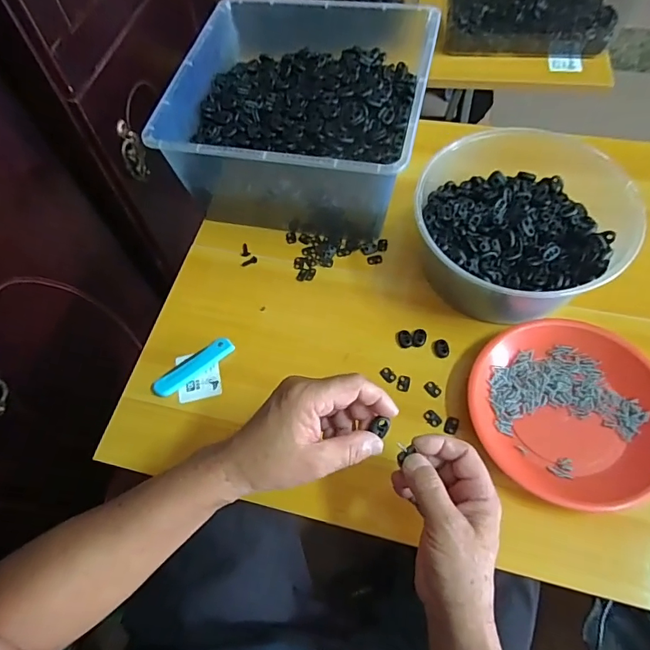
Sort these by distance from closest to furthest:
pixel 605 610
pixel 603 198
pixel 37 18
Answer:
1. pixel 37 18
2. pixel 603 198
3. pixel 605 610

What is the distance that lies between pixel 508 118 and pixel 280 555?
5.745 feet

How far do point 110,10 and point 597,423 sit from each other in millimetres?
706

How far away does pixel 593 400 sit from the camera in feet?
1.58

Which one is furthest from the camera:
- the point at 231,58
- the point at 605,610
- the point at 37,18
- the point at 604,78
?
the point at 604,78

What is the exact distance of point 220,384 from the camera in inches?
20.34

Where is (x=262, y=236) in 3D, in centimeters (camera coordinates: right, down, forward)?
(-8.5, -11.7, 62.6)

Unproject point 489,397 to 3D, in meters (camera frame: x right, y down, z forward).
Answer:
(0.171, 0.078, 0.483)

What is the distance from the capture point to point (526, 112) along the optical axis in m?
1.75

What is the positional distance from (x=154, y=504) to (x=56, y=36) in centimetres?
46.9

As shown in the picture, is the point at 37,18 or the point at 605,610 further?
the point at 605,610

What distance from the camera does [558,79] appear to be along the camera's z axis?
2.566 ft

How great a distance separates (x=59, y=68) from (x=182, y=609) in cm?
55.9

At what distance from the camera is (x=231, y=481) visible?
332mm

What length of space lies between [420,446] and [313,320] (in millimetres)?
224

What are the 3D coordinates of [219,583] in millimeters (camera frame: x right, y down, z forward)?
(-106, 260, 443)

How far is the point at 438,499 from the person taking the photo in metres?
0.34

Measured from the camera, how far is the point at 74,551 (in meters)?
0.32

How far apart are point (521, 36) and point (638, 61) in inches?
45.88

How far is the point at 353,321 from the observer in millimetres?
545

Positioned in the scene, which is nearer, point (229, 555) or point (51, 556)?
point (51, 556)

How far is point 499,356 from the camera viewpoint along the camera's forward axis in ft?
1.64

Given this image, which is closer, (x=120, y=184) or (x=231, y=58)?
(x=120, y=184)
